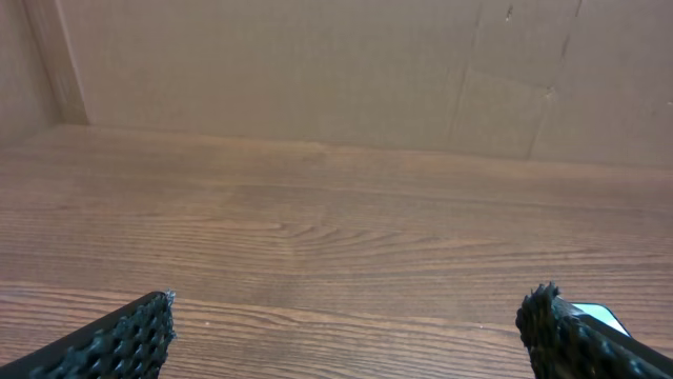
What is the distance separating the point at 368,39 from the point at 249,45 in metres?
0.194

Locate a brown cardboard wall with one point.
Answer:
[315,74]

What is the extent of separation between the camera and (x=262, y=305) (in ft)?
0.997

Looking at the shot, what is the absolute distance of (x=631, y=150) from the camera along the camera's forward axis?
1.967 feet

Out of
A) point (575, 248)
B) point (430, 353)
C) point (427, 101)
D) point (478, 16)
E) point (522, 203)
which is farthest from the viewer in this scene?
point (427, 101)

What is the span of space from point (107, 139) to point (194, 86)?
0.583ft

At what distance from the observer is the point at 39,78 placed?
592mm

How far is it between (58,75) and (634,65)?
97.0 centimetres

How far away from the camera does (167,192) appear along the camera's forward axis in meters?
0.455

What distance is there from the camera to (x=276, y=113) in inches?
23.94

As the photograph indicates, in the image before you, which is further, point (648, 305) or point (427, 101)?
point (427, 101)

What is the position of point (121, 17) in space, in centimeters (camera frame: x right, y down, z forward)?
(-35.0, -28.1, 54.9)

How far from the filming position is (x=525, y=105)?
1.889 ft

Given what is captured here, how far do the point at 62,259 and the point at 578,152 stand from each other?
2.534ft

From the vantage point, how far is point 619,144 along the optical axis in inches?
23.50

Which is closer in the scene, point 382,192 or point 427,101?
point 382,192

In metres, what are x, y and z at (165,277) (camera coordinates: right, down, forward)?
(-0.165, 0.084, 0.327)

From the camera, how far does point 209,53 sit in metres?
0.567
